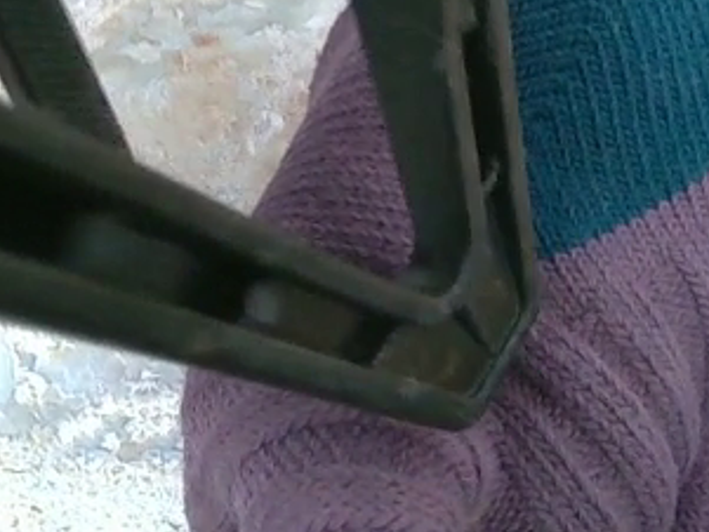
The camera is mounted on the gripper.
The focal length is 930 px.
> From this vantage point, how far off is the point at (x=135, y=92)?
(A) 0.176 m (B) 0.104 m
(A) 0.176 m
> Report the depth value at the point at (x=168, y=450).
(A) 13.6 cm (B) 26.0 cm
(A) 13.6 cm
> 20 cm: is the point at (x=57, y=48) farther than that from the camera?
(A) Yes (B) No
(B) No
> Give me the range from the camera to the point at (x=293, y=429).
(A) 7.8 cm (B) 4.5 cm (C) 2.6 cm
(A) 7.8 cm
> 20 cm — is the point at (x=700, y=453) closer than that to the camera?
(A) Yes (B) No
(A) Yes
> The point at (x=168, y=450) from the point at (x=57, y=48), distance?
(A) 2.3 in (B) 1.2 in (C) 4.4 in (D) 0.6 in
(A) 2.3 in
